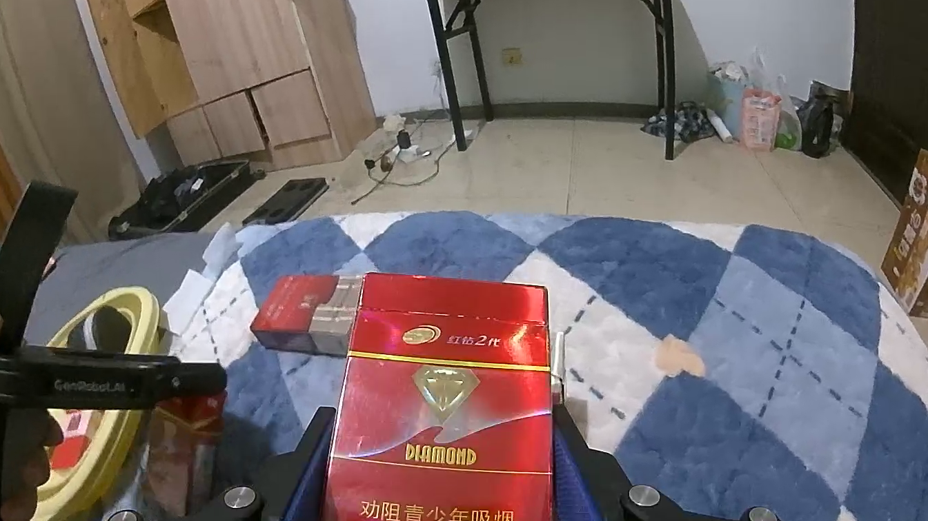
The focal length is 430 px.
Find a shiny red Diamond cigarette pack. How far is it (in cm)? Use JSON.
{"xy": [440, 470], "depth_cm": 9.9}
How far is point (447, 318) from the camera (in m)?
0.123
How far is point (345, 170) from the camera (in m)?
1.657
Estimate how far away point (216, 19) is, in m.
1.361
